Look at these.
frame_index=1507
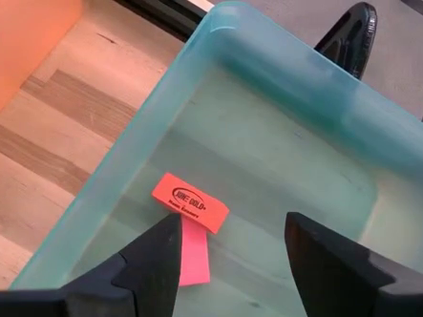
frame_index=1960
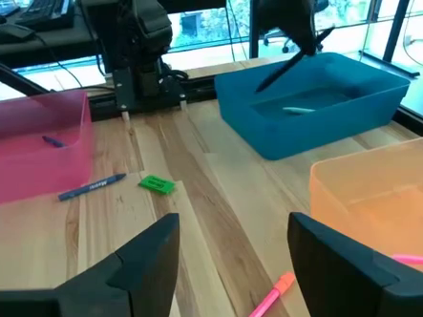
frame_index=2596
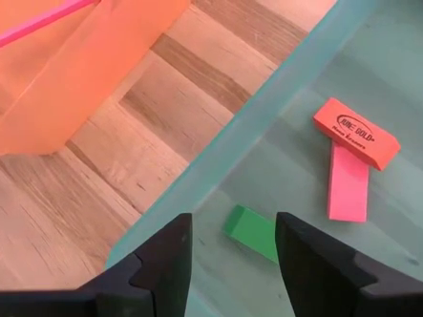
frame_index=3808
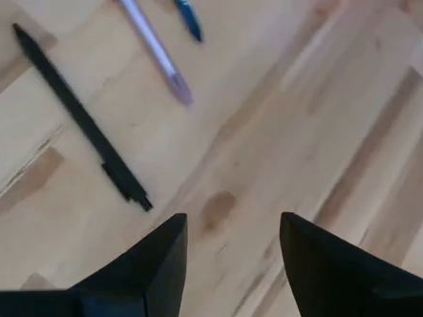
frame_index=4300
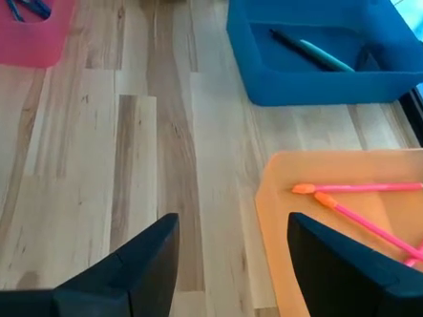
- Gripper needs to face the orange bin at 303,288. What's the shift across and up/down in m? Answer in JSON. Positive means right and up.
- {"right_m": 0.018, "up_m": -0.010}
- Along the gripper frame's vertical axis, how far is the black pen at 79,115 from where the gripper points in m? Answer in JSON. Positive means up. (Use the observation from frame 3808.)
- {"up_m": 0.021}
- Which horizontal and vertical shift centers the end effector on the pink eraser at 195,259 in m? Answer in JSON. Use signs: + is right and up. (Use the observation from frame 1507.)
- {"right_m": -0.019, "up_m": -0.070}
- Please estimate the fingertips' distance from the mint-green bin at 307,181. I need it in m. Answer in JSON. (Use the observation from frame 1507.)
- {"value_m": 0.144}
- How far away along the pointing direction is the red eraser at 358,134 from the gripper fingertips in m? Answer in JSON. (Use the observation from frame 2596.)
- {"value_m": 0.083}
